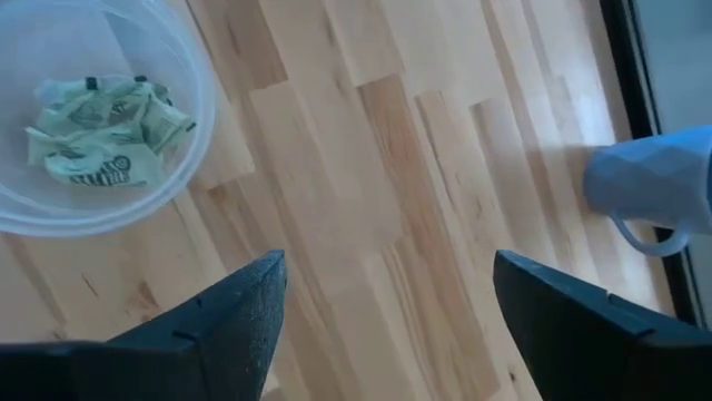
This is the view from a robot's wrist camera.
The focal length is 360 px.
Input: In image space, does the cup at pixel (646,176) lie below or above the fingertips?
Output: above
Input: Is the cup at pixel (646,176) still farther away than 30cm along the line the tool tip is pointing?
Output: no
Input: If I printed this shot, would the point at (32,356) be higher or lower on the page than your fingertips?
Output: lower
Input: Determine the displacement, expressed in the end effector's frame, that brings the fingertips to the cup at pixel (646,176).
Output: right by 225mm, down by 29mm and forward by 189mm
